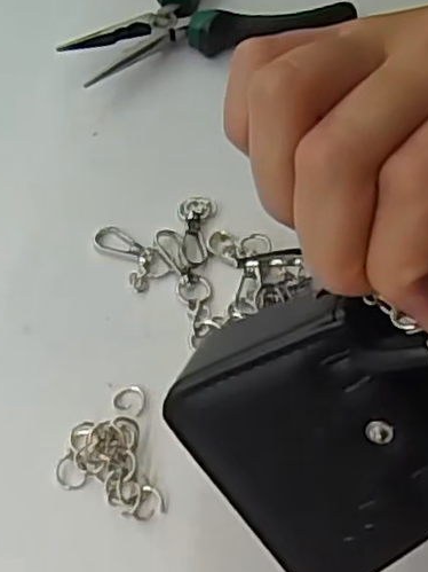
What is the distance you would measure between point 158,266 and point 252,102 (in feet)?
0.575

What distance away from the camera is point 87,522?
0.909 feet

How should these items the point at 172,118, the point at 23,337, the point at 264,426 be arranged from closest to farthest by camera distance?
the point at 264,426 < the point at 23,337 < the point at 172,118

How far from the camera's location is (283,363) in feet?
0.627

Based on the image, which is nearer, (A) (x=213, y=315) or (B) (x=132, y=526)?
(B) (x=132, y=526)

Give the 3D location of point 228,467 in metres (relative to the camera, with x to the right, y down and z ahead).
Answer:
(0.004, 0.050, 0.210)

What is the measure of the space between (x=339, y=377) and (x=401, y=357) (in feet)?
0.061

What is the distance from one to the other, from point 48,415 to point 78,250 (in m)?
0.077

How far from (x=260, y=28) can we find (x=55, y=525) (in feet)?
0.879

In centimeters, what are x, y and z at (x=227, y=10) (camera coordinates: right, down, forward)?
(0.7, -15.0, 38.7)

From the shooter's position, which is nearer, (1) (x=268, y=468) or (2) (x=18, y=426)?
(1) (x=268, y=468)

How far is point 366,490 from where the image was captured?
201 millimetres

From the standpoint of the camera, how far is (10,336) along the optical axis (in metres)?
0.314

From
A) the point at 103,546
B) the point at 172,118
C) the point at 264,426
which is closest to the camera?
the point at 264,426

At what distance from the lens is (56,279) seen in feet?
1.068

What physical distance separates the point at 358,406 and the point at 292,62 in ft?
0.292

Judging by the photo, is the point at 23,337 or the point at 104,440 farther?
the point at 23,337

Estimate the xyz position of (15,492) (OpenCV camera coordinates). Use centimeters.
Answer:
(-7.5, 7.6, 28.3)

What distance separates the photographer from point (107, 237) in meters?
0.335

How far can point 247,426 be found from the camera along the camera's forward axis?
0.202 m

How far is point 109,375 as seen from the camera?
12.04 inches

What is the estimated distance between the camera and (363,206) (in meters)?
0.154

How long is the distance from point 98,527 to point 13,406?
6.0 centimetres
